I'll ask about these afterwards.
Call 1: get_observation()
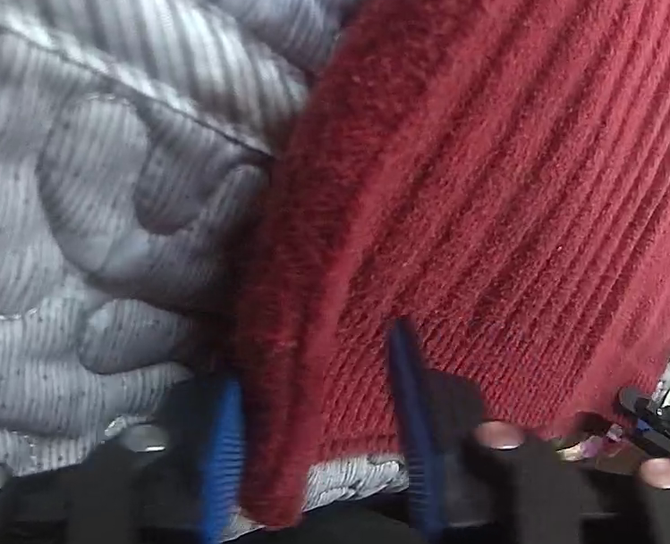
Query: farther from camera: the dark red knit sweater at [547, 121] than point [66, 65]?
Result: Yep.
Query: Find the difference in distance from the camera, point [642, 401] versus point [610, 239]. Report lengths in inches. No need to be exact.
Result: The depth gap between point [610, 239] and the farther point [642, 401] is 7in.
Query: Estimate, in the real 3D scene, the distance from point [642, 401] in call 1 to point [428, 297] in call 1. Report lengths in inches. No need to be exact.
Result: The distance separating point [642, 401] in call 1 and point [428, 297] in call 1 is roughly 14in.
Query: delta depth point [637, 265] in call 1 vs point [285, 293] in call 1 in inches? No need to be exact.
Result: How much farther point [637, 265] in call 1 is than point [285, 293] in call 1 from the camera: 6in.
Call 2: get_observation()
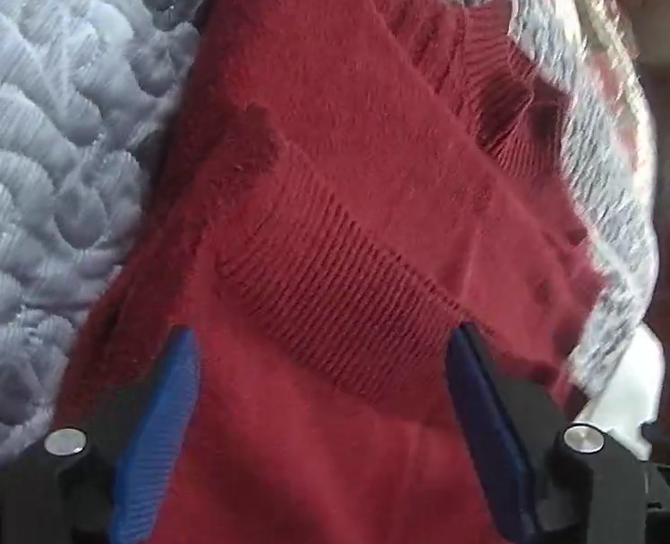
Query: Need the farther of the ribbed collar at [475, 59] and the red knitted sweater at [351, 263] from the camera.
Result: Of the ribbed collar at [475, 59] and the red knitted sweater at [351, 263], the more remote from the camera is the ribbed collar.
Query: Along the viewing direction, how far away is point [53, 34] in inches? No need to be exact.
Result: As far as I can tell, point [53, 34] is 6in from the camera.
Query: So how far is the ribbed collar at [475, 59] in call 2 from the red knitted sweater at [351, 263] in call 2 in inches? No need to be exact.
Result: Straight-line distance, the ribbed collar at [475, 59] in call 2 to the red knitted sweater at [351, 263] in call 2: 7in.
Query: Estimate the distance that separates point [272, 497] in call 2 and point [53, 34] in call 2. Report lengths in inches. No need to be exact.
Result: The direct distance between point [272, 497] in call 2 and point [53, 34] in call 2 works out to 8in.
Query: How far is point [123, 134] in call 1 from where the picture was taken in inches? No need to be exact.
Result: The camera is separated from point [123, 134] in call 1 by 3in.
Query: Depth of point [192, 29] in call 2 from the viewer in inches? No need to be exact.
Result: Point [192, 29] in call 2 appears at a camera distance of 8in.
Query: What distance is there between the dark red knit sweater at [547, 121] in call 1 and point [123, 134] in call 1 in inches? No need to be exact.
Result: The actual distance between the dark red knit sweater at [547, 121] in call 1 and point [123, 134] in call 1 is close to 5in.
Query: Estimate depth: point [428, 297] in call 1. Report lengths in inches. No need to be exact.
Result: Seen from the camera, point [428, 297] in call 1 lies at a depth of 6in.
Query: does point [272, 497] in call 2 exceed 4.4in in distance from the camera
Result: Yep.
